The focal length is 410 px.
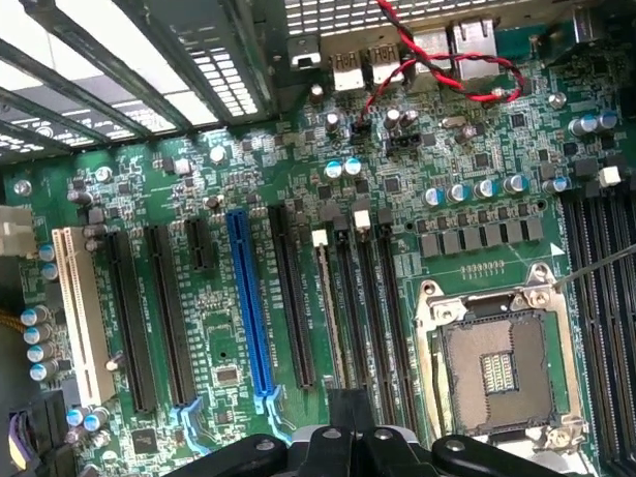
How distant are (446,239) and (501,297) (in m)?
0.042

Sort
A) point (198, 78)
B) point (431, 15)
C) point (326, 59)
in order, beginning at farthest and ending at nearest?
point (326, 59) > point (431, 15) > point (198, 78)

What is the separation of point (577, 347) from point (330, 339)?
0.409 ft

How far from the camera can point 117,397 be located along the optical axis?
0.670ft

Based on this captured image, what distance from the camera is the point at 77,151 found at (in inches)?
8.06

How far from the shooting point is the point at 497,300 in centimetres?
20.2

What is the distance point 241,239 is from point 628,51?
212 millimetres

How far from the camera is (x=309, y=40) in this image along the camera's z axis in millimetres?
171

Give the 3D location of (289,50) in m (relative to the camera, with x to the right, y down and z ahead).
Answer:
(-0.012, -0.081, 0.176)

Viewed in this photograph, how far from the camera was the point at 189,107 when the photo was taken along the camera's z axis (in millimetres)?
176

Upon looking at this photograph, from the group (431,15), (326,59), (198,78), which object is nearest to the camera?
(198,78)

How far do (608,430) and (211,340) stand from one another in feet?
0.671

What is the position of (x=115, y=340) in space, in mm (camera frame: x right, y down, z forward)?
(-103, 52, 204)

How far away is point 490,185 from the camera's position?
0.194 m

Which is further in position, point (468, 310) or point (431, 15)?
point (468, 310)

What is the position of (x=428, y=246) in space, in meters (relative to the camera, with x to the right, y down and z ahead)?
(0.054, 0.004, 0.198)

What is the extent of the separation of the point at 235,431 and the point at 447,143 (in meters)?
0.180

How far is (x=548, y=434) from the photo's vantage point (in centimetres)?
19.9

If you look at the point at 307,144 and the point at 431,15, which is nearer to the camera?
the point at 431,15

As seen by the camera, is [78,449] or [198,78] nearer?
[198,78]

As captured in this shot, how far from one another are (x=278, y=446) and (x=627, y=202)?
0.205 metres

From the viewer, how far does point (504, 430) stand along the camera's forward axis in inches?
7.90

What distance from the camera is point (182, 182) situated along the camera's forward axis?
20.5 centimetres
